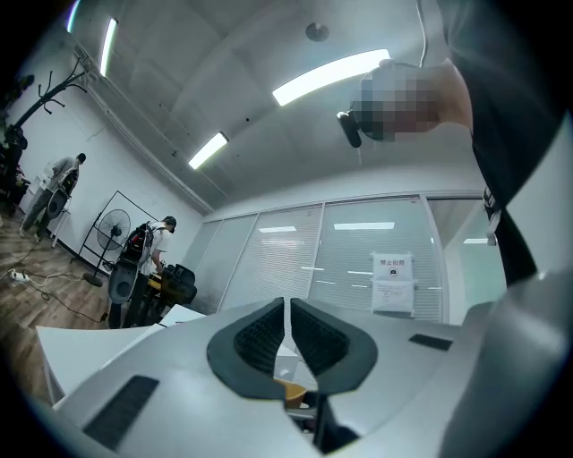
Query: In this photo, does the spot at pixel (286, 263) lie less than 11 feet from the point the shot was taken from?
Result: yes
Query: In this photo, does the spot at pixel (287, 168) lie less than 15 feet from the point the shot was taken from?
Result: yes
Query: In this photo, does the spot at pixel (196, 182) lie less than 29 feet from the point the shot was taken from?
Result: yes
